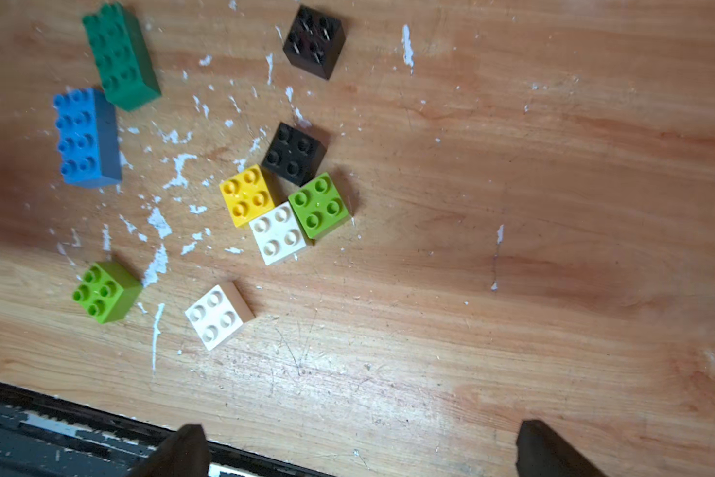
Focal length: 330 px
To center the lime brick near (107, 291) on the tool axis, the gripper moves 18.6 centimeters left and 4.1 centimeters down.
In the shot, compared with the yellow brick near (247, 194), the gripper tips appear lower.
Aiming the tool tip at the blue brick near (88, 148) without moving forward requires 20.5 centimeters left and 4.5 centimeters up.
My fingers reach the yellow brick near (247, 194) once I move 8.2 centimeters left, 2.0 centimeters up and 15.9 centimeters forward.
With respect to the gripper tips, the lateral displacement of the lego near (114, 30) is 18.7 centimeters left.
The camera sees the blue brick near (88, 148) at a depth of 24.2 centimeters.
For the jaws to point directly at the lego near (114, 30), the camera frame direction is up.
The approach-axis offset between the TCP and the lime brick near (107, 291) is 13.6 centimeters.
